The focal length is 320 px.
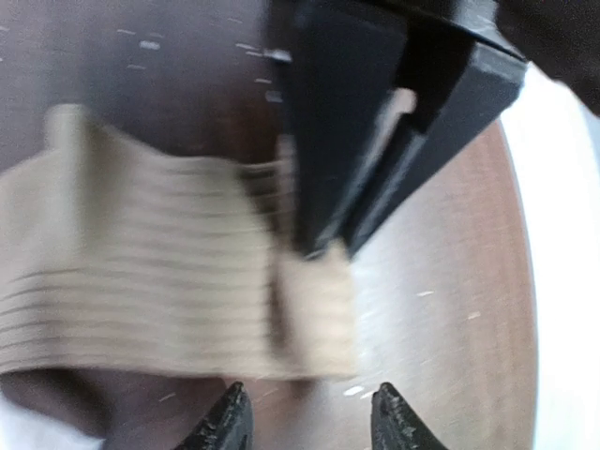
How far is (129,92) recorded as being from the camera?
0.107 meters

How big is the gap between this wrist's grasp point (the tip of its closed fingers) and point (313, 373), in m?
0.012

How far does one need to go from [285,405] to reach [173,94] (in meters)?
0.132

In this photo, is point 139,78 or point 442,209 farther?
point 442,209

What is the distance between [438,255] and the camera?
0.444 feet

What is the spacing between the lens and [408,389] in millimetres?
125

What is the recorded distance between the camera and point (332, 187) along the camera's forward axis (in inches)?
3.01

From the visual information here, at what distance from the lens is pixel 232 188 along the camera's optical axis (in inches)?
4.45

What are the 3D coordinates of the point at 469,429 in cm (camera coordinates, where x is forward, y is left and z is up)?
(13.2, -8.7, -10.5)

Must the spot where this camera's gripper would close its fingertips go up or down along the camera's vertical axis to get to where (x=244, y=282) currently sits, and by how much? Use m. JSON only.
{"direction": "up", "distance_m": 0.036}

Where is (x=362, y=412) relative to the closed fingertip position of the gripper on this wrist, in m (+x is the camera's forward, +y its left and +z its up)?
(0.026, -0.022, -0.023)

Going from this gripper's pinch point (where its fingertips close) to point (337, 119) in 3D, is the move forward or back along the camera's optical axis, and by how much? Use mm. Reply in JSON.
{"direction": "back", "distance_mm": 32}

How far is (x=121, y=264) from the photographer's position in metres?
0.099

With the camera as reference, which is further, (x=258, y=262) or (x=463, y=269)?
(x=463, y=269)

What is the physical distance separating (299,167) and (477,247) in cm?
11.4

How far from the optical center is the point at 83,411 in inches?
3.38

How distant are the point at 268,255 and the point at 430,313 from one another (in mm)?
77

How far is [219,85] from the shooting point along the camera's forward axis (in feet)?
0.385

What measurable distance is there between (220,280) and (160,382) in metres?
0.046

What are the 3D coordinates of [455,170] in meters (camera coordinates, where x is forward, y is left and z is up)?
(0.144, -0.073, 0.032)

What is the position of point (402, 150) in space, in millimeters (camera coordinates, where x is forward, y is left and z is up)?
(73, -23, 20)

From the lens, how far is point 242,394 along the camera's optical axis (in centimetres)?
8.7

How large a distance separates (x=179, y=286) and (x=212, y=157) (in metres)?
0.049

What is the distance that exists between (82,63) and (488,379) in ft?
0.828

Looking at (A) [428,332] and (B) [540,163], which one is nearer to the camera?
(A) [428,332]

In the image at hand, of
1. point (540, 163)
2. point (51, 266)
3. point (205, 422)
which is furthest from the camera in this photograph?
point (540, 163)

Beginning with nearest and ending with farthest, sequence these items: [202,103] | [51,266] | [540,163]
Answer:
[51,266] < [202,103] < [540,163]
